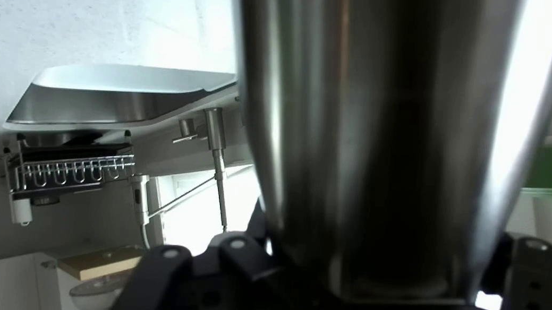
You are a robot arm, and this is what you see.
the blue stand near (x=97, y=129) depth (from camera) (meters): not found
true distance point (x=388, y=288) to the vessel near (x=393, y=134) (meters): 0.05
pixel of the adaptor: no adaptor in this image
